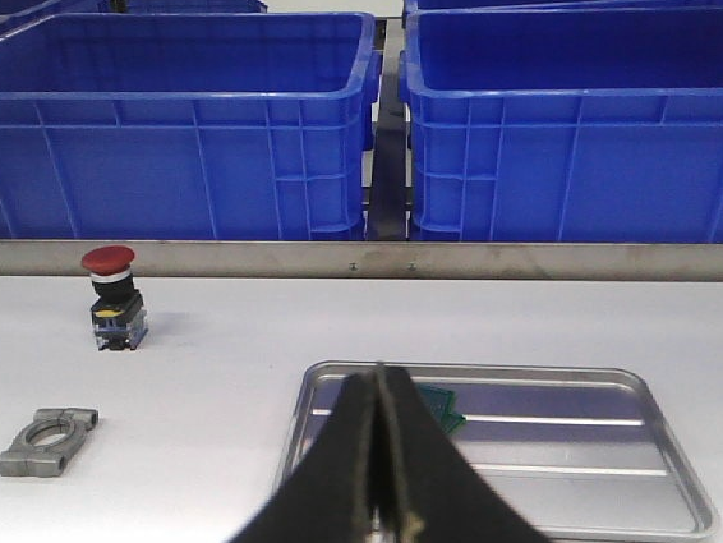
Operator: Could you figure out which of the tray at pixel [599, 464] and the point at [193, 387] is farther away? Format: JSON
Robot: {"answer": "point at [193, 387]"}
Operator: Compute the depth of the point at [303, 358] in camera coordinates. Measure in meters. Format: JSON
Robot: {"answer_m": 0.493}
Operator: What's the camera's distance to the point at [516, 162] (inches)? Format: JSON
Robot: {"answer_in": 21.9}
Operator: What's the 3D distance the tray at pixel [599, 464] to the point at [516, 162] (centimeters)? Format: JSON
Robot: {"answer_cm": 27.5}
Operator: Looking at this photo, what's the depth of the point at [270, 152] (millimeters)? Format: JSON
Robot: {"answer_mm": 564}
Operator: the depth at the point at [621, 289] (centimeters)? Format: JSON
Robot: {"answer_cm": 57.9}
